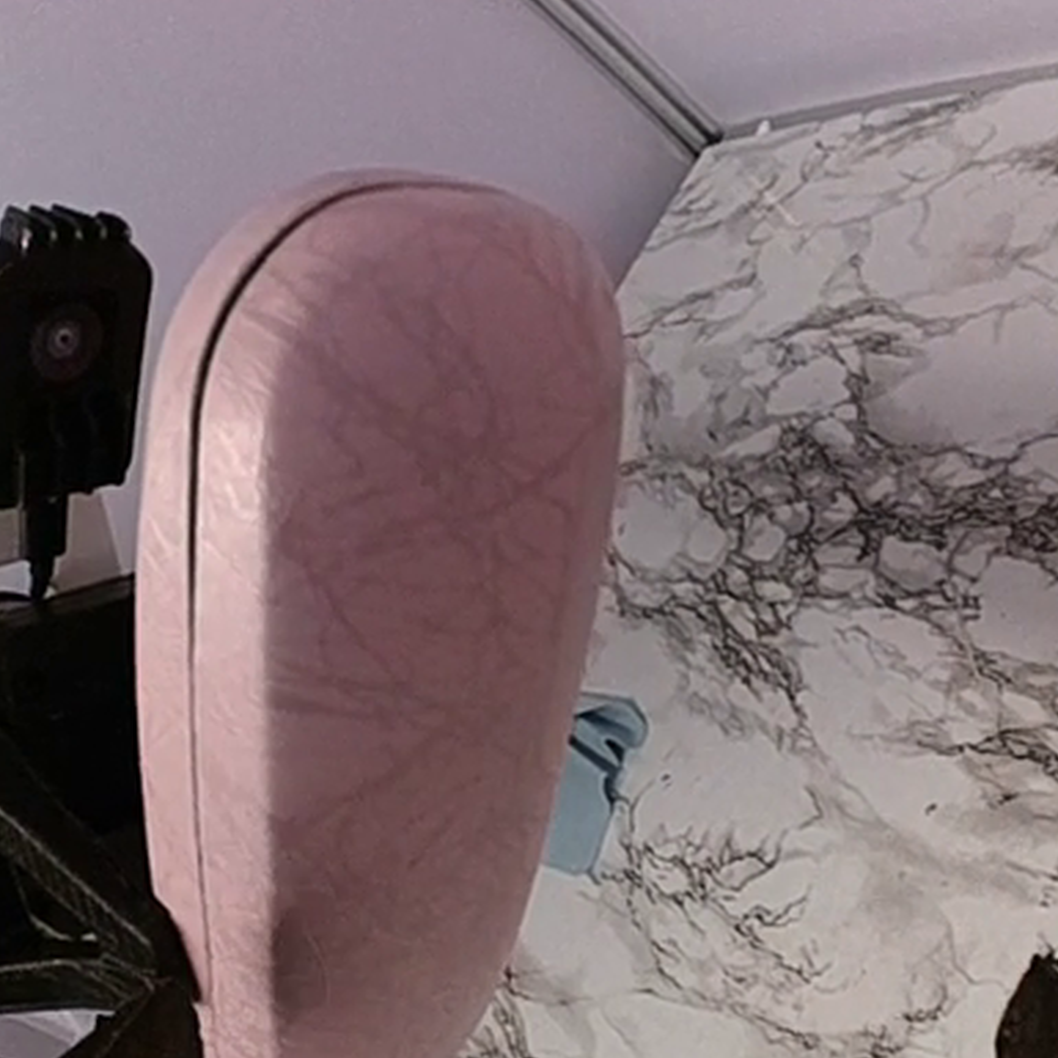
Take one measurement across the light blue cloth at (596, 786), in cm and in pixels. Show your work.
Real size ≈ 9.5 cm
Edge pixels: (577, 871), (617, 697)
Size in the image = √((617 − 577)² + (871 − 697)²) = 179 px
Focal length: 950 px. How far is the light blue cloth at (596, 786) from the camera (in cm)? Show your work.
Distance = focal length × real size ÷ size in the image = 950 × 9.5 ÷ 179 = 50.4 cm
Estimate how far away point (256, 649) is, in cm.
8.7
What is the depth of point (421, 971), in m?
0.118
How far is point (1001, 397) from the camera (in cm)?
40.8
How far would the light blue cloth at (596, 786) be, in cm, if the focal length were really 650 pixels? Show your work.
Distance = focal length × real size ÷ size in the image = 650 × 9.5 ÷ 179 = 34.5 cm
